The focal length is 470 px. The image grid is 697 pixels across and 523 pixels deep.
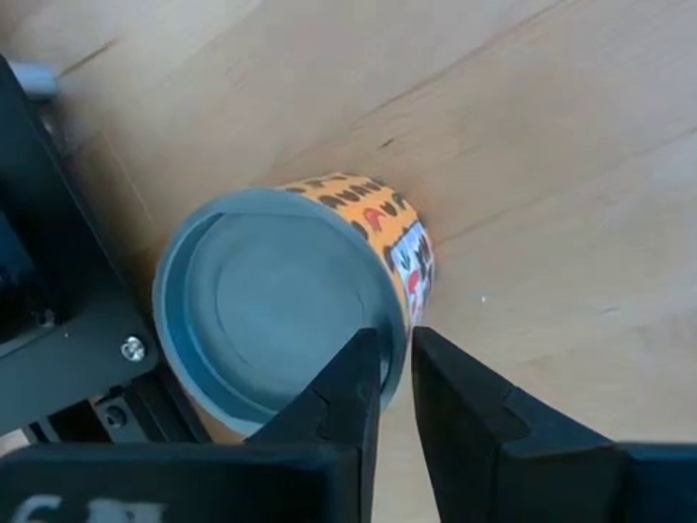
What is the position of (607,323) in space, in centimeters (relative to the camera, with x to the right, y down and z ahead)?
(8.2, 2.0, 14.8)

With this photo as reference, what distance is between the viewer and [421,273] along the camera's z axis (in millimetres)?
133

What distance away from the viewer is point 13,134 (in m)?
0.153

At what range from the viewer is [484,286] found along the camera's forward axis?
15.7 centimetres

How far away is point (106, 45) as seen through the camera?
0.180 m

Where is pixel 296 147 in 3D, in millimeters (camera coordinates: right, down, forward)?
(-18, -40, 166)

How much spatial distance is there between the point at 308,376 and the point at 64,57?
0.544ft

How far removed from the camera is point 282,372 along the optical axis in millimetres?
126

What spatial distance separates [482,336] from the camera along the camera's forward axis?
16.2 cm

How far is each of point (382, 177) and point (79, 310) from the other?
11.7cm

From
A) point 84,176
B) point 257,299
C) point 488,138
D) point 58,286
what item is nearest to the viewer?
point 257,299

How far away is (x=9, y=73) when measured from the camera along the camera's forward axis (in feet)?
0.491

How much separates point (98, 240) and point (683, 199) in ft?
0.598

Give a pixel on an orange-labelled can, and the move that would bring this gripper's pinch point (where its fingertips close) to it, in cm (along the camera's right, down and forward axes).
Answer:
(276, 304), offset (-2.8, -0.9, 1.2)

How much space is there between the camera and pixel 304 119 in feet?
0.533

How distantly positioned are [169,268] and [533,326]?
0.115 meters

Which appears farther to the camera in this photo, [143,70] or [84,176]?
[84,176]

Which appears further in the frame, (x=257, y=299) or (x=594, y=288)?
(x=594, y=288)
